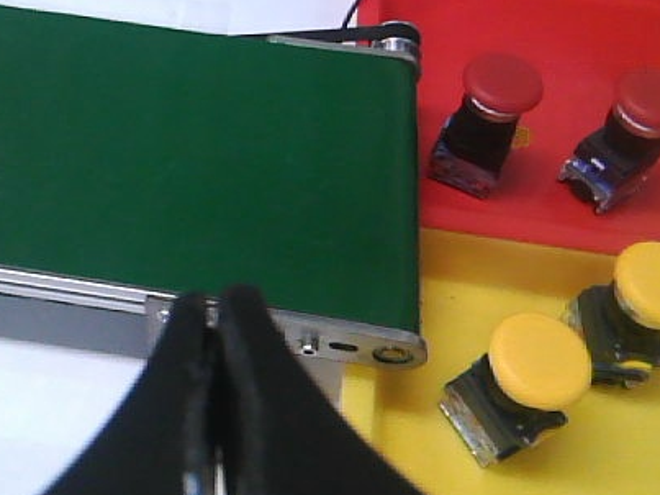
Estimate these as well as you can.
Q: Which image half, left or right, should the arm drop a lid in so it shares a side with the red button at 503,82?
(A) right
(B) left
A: A
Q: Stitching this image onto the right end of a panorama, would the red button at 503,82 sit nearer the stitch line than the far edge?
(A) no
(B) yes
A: A
